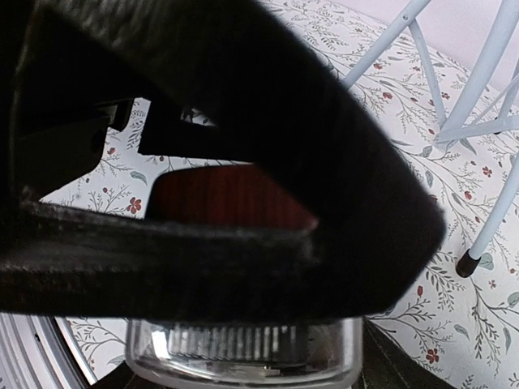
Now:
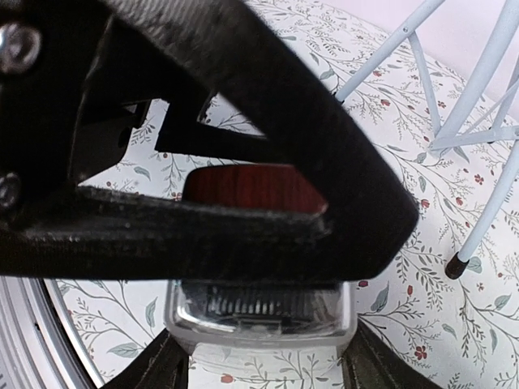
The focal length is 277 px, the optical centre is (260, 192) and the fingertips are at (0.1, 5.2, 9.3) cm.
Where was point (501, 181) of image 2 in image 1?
[513, 173]
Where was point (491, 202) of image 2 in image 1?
[502, 195]
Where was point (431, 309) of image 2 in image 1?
[442, 309]
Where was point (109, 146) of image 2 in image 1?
[78, 152]
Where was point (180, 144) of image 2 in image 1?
[164, 146]
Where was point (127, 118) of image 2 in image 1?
[99, 120]
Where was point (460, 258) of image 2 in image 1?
[471, 255]
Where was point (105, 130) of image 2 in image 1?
[71, 136]
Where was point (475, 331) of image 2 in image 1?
[488, 331]
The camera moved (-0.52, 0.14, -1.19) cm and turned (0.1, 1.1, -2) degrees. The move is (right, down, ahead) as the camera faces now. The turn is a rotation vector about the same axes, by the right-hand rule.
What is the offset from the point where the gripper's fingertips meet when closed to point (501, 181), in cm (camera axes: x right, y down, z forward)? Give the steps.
In image 1: (513, 173)
Lens distortion: too large to triangulate
Depth by eye ≈ 16.2 cm
Right of the camera ≈ 19.3 cm
Down from the camera ≈ -0.9 cm
From the fingertips = (right, down, depth) − fingertips = (19.3, -0.9, 16.2) − (0.1, 5.2, 9.3) = (19.2, -6.1, 6.9) cm
Between the fingers? no
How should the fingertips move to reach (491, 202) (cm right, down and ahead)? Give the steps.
In image 1: (502, 195)
Lens distortion: too large to triangulate
Depth by eye ≈ 17.4 cm
Right of the camera ≈ 19.2 cm
Down from the camera ≈ 0.8 cm
From the fingertips = (right, down, depth) − fingertips = (19.2, 0.8, 17.4) − (0.1, 5.2, 9.3) = (19.1, -4.4, 8.1) cm
Between the fingers? no
